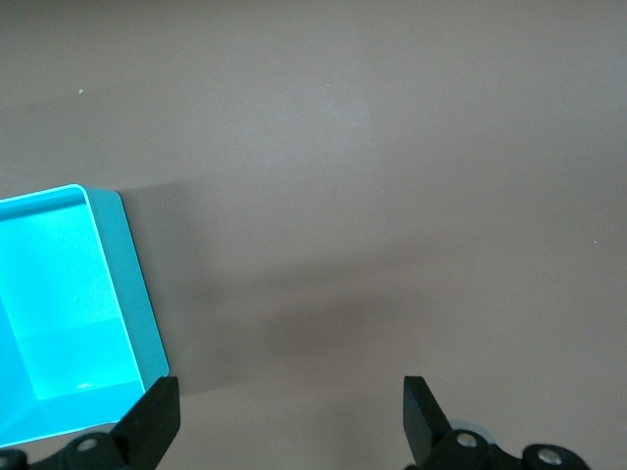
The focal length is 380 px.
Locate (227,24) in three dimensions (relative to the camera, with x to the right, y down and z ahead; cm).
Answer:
(-12.3, -29.8, 52.4)

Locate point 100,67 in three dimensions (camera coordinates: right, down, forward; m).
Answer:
(-0.305, -0.243, 0.530)

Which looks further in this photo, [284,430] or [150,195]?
[284,430]

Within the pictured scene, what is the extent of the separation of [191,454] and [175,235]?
37.4 centimetres

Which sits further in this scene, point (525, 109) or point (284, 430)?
point (284, 430)

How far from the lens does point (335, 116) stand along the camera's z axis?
546 mm

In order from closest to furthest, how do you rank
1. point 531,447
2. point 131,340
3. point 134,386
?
1. point 531,447
2. point 131,340
3. point 134,386

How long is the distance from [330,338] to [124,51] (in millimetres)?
517

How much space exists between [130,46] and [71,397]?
0.55m

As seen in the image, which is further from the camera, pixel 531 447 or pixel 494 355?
pixel 494 355

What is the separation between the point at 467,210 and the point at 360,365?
11.69 inches

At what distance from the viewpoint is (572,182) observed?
567 mm

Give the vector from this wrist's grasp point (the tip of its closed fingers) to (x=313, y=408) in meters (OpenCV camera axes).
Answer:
(0.004, 0.217, 0.458)

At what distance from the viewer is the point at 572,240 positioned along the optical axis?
22.90 inches

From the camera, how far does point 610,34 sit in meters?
0.53

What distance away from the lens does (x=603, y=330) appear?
23.91 inches

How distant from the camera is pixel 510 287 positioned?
1.945ft

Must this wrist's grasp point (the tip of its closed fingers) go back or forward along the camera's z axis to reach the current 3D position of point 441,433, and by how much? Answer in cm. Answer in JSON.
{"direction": "back", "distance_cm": 5.2}

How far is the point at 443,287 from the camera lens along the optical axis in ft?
1.94

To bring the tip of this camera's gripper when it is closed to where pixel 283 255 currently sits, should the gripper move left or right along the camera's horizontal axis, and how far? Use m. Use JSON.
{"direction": "left", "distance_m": 0.040}

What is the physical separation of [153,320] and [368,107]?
0.46 meters

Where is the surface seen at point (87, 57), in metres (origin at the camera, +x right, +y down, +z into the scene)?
(-0.321, -0.256, 0.528)

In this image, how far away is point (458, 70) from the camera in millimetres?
538

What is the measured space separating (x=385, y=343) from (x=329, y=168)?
28.8cm

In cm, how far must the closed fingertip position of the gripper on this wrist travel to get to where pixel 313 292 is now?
42.6

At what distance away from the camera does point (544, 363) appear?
0.61m

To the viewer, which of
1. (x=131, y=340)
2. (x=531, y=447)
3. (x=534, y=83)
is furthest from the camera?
(x=534, y=83)
